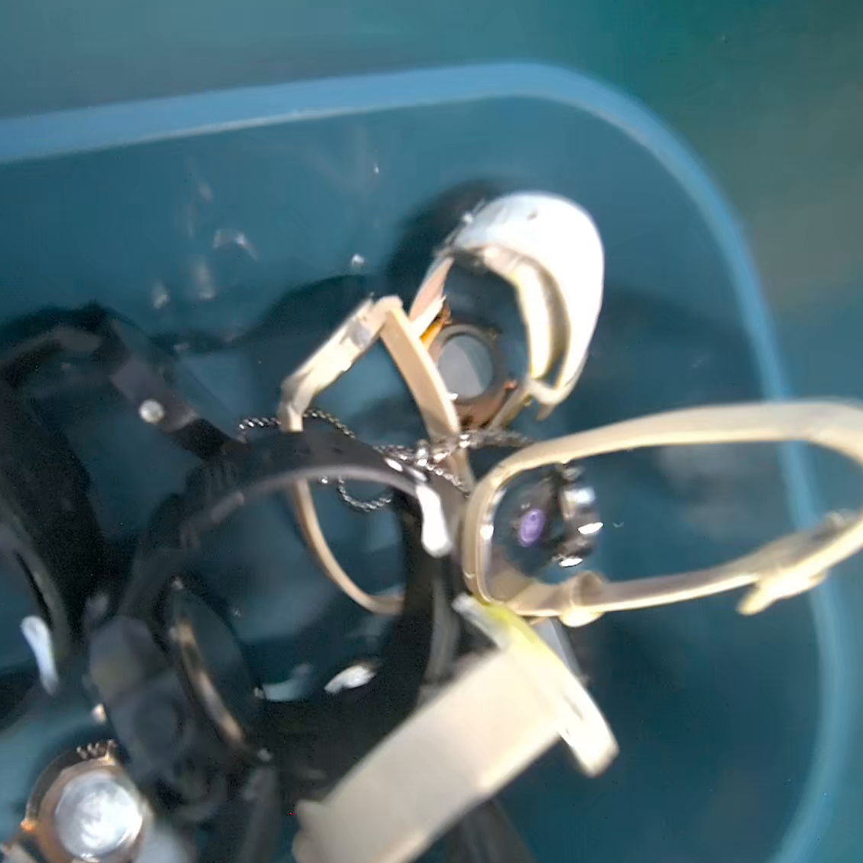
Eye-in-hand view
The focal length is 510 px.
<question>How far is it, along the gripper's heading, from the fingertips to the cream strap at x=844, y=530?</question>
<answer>1.3 cm</answer>
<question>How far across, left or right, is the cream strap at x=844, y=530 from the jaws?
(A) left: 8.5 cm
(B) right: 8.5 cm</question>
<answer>B</answer>
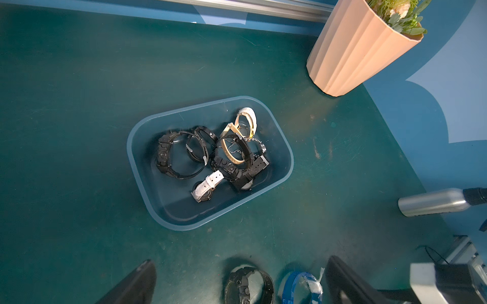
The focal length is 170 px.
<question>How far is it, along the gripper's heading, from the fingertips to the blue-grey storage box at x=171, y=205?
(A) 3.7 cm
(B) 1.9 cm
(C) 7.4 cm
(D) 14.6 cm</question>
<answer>D</answer>
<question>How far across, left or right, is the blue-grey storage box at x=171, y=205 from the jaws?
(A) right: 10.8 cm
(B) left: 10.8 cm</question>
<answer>B</answer>
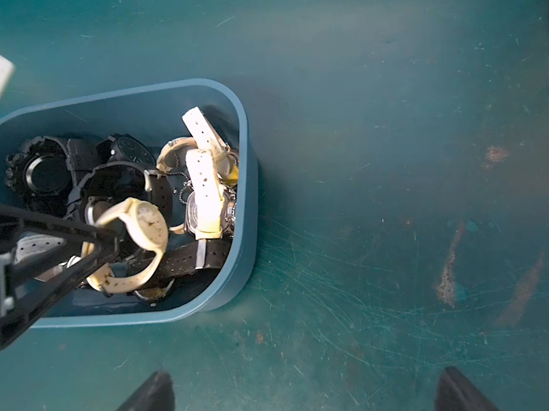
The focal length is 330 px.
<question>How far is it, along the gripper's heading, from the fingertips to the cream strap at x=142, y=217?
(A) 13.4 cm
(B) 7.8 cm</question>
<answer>A</answer>
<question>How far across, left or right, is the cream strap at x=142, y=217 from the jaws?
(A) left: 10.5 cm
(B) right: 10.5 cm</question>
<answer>A</answer>
